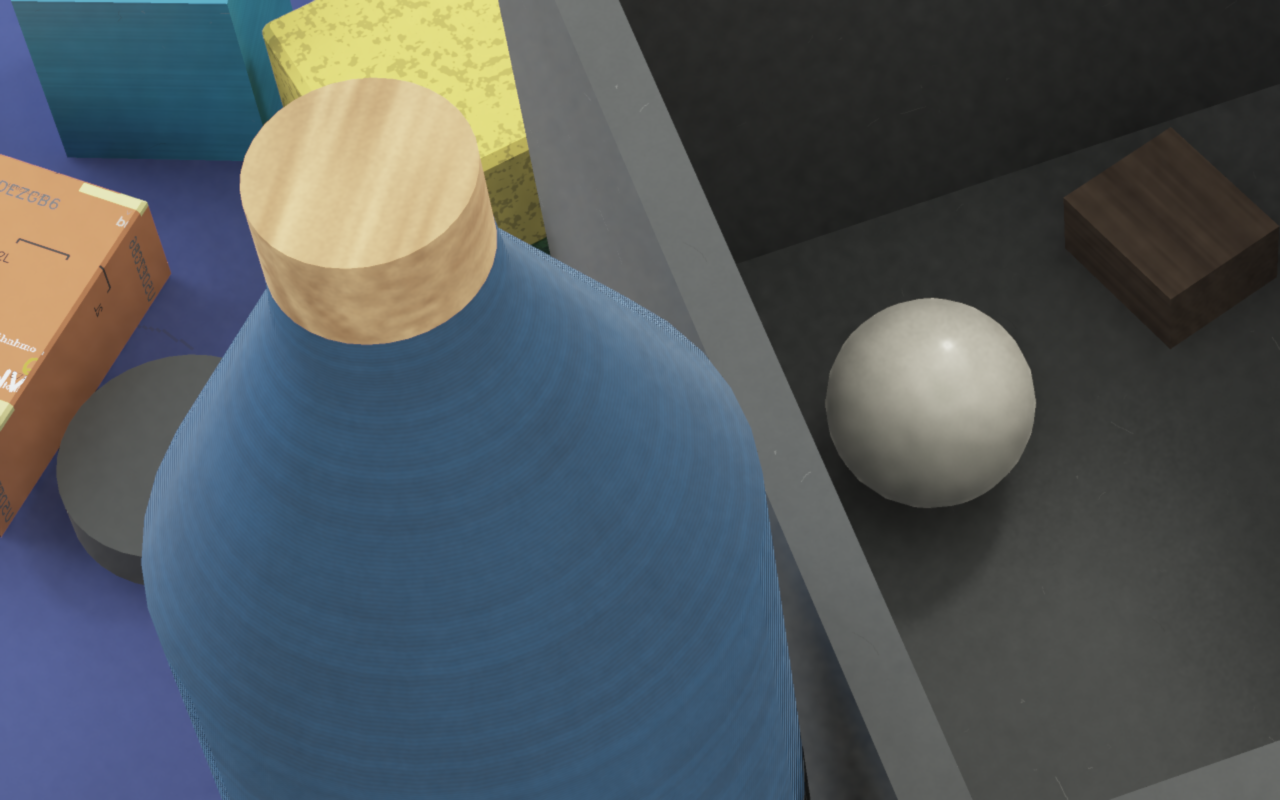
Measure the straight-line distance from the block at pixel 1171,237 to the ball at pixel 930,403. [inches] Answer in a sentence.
A string stretched from the block at pixel 1171,237 to the ball at pixel 930,403 would measure 3.0 inches.
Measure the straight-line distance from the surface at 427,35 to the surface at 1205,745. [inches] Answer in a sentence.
A string stretched from the surface at 427,35 to the surface at 1205,745 would measure 9.1 inches.
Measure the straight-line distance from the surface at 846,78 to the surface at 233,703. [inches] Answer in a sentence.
A string stretched from the surface at 846,78 to the surface at 233,703 would measure 12.7 inches.
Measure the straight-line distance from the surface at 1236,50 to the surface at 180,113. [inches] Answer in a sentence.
A string stretched from the surface at 1236,50 to the surface at 180,113 would measure 9.2 inches.
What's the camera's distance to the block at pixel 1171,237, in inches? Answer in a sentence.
In this image, the depth of the block at pixel 1171,237 is roughly 32.7 inches.
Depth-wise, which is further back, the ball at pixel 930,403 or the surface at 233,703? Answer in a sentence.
Seen from the camera, of the ball at pixel 930,403 and the surface at 233,703 the further one is the ball at pixel 930,403.
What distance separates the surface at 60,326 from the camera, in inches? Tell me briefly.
The depth of the surface at 60,326 is 33.2 inches.
